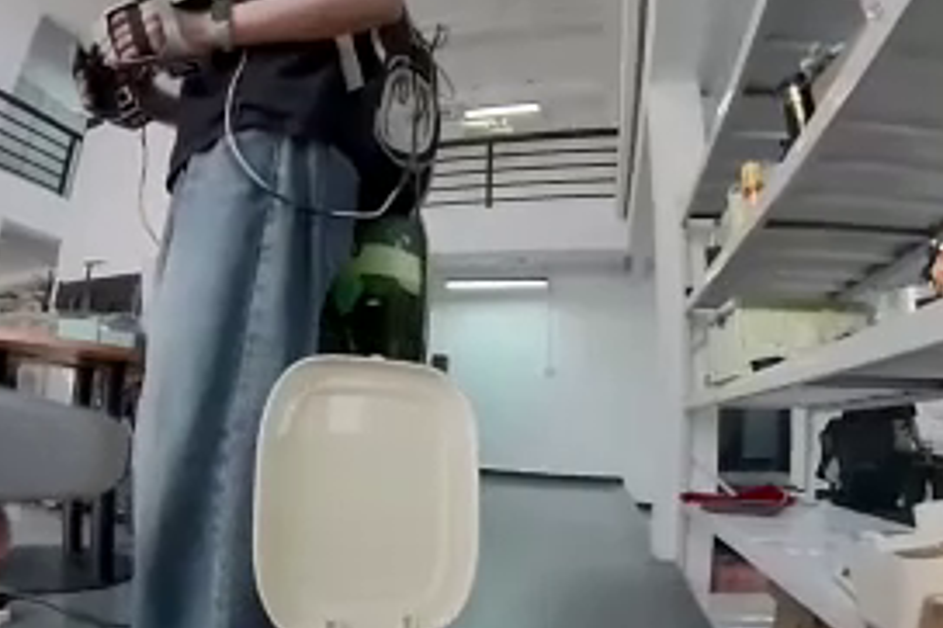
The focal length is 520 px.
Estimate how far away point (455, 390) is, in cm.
45.5
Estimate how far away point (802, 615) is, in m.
1.25
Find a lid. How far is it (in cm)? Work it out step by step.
Location: (365, 501)
Endpoints: (254, 506), (480, 506)
Size in the image = 480 - 254 = 226 px
Physical size ~ 18.6 cm
Distance = focal length * physical size / size in the image = 520 * 18.6 / 226 = 42.8 cm
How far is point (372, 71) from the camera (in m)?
0.73
